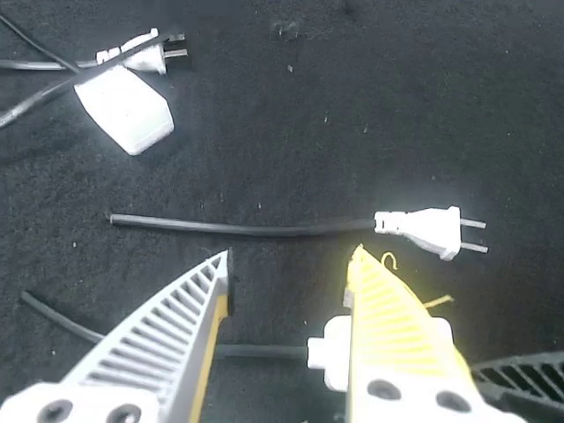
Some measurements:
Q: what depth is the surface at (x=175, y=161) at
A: 8.6 in
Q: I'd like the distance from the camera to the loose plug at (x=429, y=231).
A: 7.5 in
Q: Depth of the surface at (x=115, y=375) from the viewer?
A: 3.2 in
